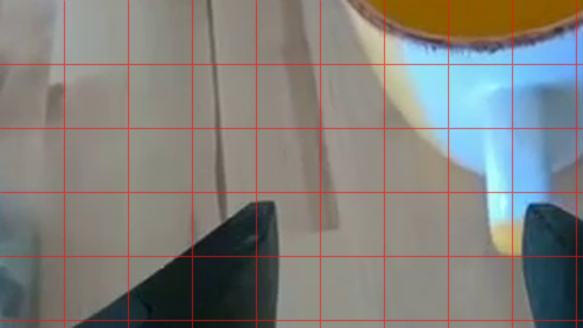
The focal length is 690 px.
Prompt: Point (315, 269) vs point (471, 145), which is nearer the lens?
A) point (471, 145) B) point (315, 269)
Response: A

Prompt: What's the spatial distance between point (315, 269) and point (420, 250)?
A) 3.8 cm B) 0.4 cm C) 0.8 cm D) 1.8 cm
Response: A

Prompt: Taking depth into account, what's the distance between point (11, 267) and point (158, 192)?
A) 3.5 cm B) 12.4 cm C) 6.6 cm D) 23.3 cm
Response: C

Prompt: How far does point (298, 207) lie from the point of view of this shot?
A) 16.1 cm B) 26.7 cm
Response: B

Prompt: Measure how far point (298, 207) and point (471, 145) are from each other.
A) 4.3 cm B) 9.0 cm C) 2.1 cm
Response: B

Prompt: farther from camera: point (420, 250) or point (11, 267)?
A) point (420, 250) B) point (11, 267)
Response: B

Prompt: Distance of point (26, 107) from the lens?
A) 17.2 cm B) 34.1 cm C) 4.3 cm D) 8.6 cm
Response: B

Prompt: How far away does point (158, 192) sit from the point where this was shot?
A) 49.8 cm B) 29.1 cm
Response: B

